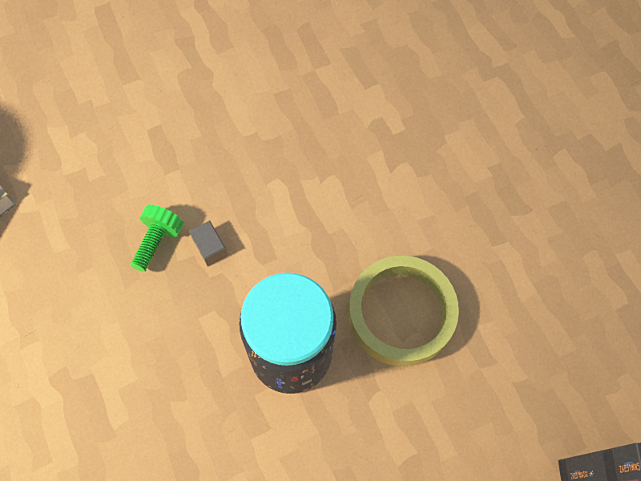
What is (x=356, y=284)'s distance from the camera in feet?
2.010

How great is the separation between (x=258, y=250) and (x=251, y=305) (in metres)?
0.156

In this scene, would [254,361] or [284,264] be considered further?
[284,264]

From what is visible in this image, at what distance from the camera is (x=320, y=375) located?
57.1cm

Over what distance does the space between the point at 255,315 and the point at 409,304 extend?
188mm

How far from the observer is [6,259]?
641mm

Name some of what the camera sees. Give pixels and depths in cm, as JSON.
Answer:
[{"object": "block", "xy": [208, 243], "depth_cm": 62.7}, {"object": "jar", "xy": [288, 332], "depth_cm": 49.1}]

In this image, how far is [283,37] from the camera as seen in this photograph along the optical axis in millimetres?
741

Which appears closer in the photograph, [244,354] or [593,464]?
[593,464]

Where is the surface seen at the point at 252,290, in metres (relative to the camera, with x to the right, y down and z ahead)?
(-0.050, 0.037, 0.503)

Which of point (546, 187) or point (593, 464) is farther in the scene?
point (546, 187)

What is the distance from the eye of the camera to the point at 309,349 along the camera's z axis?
0.487 metres

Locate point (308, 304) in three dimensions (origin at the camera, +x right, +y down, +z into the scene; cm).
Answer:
(-0.8, 4.6, 49.9)

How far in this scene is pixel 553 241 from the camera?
65.7 cm

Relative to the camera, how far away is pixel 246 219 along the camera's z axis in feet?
2.167

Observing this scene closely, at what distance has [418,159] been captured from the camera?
688mm

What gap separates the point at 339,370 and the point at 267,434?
0.272 ft

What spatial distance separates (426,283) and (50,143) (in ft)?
1.304
